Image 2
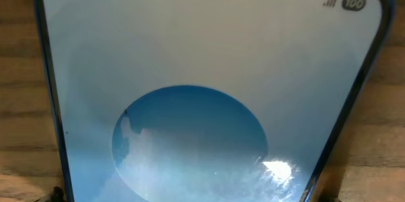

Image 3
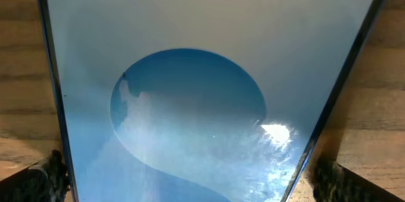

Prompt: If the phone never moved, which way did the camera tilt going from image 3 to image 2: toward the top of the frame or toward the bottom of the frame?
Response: toward the top of the frame

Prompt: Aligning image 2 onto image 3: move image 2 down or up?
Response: up

